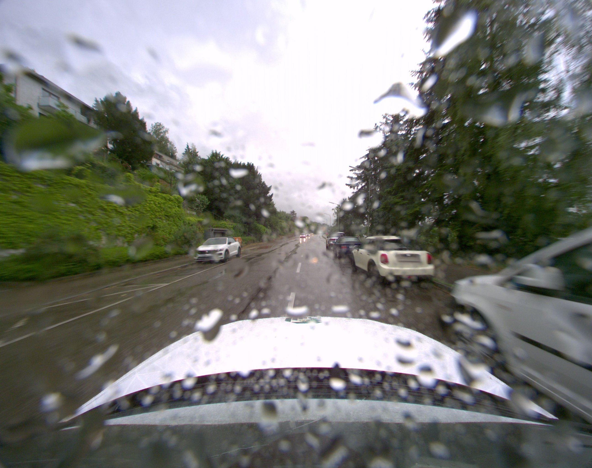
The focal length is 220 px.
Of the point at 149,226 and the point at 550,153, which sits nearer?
the point at 550,153

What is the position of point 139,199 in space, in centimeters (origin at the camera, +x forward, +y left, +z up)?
(1377, 1001, 201)

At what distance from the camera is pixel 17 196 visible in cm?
812

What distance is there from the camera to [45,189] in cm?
896

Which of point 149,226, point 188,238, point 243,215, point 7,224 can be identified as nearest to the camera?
point 7,224

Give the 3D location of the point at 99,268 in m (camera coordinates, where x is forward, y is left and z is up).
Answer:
(9.46, 8.55, -1.49)

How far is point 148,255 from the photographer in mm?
12146

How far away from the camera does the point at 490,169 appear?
8263 mm

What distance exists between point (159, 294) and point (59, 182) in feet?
26.6

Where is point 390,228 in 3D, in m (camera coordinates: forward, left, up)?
(18.24, -7.42, 0.31)

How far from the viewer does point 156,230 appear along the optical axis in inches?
610

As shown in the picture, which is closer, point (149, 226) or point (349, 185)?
point (149, 226)

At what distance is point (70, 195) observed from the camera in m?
9.96

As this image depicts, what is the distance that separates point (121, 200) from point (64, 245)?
548 cm

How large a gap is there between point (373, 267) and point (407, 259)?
3.06 ft

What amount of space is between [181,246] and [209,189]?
19.4 m

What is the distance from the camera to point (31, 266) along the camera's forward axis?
23.3 feet

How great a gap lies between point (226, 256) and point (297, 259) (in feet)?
13.4

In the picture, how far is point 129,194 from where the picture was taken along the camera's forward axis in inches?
516

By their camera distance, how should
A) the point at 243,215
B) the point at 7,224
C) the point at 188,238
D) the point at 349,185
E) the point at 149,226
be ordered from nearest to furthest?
1. the point at 7,224
2. the point at 149,226
3. the point at 188,238
4. the point at 349,185
5. the point at 243,215

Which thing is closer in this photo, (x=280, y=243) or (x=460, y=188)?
(x=460, y=188)

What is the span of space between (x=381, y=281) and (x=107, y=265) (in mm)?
11169

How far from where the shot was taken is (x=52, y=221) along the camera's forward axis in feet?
30.3
